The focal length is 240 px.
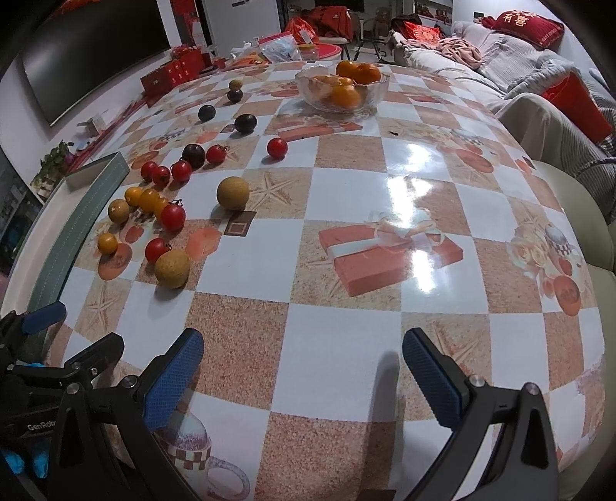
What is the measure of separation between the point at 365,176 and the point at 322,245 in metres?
0.080

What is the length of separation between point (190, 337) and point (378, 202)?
154mm

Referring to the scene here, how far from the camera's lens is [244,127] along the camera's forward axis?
233 millimetres

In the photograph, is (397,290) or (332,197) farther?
(332,197)

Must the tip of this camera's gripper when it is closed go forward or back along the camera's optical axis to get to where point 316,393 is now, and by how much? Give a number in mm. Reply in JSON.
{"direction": "back", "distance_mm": 21}

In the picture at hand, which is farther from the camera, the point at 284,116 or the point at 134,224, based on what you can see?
the point at 284,116

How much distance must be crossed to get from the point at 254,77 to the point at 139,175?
0.342 m

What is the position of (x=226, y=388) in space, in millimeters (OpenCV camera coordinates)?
(-41, 68, 112)

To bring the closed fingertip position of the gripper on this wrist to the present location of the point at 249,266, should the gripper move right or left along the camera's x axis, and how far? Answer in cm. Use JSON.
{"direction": "left", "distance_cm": 3.5}

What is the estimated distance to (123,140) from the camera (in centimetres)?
33.0

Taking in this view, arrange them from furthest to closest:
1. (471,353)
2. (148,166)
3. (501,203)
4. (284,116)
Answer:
(284,116) > (148,166) > (501,203) > (471,353)

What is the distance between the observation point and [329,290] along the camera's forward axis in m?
0.137

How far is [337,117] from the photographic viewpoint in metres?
0.246

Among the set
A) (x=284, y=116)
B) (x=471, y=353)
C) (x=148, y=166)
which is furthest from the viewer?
(x=284, y=116)

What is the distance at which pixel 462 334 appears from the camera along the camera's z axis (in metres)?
0.113

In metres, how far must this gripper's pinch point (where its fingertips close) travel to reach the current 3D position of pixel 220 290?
0.058

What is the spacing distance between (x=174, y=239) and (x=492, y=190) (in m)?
0.295

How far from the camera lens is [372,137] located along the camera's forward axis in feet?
0.709

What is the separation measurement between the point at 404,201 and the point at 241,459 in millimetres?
203

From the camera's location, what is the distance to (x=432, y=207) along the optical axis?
0.163 m

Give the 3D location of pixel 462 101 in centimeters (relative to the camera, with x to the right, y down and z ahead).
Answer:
(30.5, -30.9, 29.1)

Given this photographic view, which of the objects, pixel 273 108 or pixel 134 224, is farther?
pixel 273 108

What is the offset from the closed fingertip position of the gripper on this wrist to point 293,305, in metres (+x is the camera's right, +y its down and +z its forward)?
(-0.006, -0.012, 0.006)

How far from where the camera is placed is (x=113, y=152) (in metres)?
0.309

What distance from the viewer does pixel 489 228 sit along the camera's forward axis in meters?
0.148

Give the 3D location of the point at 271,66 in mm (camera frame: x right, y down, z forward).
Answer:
(-72, -465, 411)

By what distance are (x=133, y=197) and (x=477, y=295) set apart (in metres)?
0.309
